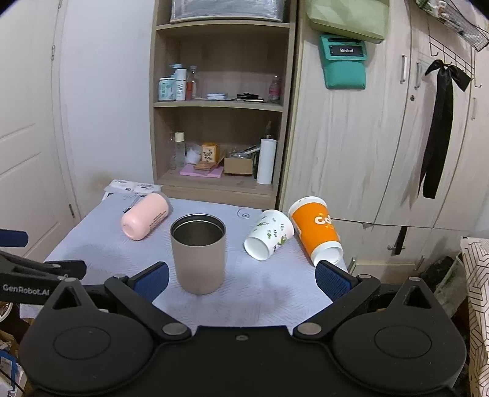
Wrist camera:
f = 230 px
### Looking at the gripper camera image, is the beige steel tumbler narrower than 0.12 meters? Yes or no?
Yes

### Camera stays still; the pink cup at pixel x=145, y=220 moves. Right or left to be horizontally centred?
right

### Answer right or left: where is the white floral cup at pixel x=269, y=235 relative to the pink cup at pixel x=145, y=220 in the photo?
right

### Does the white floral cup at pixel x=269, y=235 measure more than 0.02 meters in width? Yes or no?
Yes

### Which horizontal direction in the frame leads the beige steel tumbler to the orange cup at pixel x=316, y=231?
right

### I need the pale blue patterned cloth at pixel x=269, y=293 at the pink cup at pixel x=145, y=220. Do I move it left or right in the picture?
left

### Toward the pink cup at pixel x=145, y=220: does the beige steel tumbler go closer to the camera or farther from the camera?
farther

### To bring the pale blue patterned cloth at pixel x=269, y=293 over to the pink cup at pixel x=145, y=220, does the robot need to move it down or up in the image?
up

